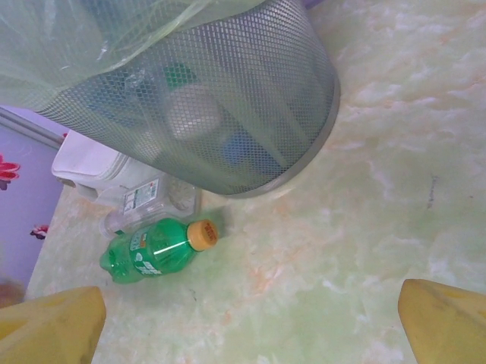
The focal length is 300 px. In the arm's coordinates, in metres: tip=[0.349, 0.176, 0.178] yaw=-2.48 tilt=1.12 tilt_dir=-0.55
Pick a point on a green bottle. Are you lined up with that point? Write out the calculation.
Green bottle: at (159, 249)
Spot straight below the gripper: (391, 334)
Error right in the image ≈ -0.192 m
Error up in the image ≈ 0.089 m
Image right, in the arm's axes = (cos(yaw), sin(yaw)) = (cos(-2.48), sin(-2.48)) = (-0.789, -0.614)
Image up, in the arm's axes = (-sin(yaw), cos(yaw)) = (0.614, -0.789)
Move = error right × image right + error up × image up = -0.192 × (-0.789, -0.614) + 0.089 × (0.614, -0.789) = (0.206, 0.048) m
New position = tip + move = (0.349, 0.176) + (0.206, 0.048) = (0.555, 0.224) m
Distance to move = √(0.206² + 0.048²) = 0.212 m
Lined up (within 0.02 m)? 0.212 ≥ 0.02, so no
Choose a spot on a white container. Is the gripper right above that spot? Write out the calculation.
White container: at (102, 172)
Spot straight below the gripper: (391, 334)
Error right in the image ≈ -0.272 m
Error up in the image ≈ 0.197 m
Image right, in the arm's axes = (cos(yaw), sin(yaw)) = (cos(-2.48), sin(-2.48)) = (-0.789, -0.614)
Image up, in the arm's axes = (-sin(yaw), cos(yaw)) = (0.614, -0.789)
Move = error right × image right + error up × image up = -0.272 × (-0.789, -0.614) + 0.197 × (0.614, -0.789) = (0.336, 0.012) m
New position = tip + move = (0.349, 0.176) + (0.336, 0.012) = (0.685, 0.188) m
Distance to move = √(0.336² + 0.012²) = 0.336 m
Lined up (within 0.02 m)? 0.336 ≥ 0.02, so no
